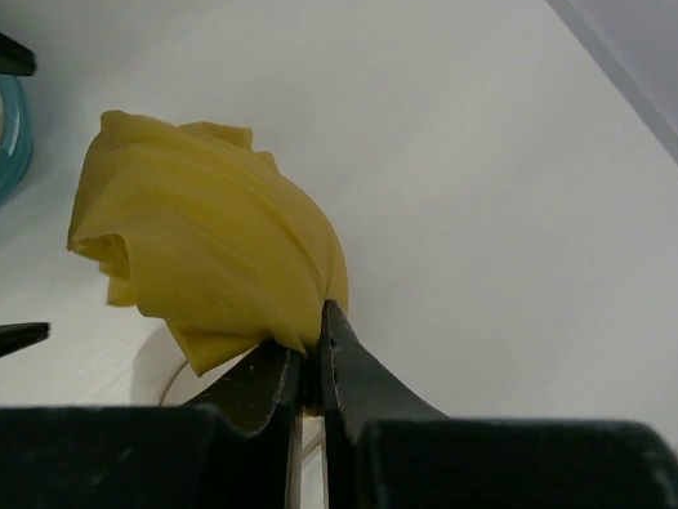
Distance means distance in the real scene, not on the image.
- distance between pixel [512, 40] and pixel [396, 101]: 0.139 m
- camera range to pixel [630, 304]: 0.495 m
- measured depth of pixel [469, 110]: 0.488 m
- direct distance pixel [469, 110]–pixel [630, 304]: 0.245 m
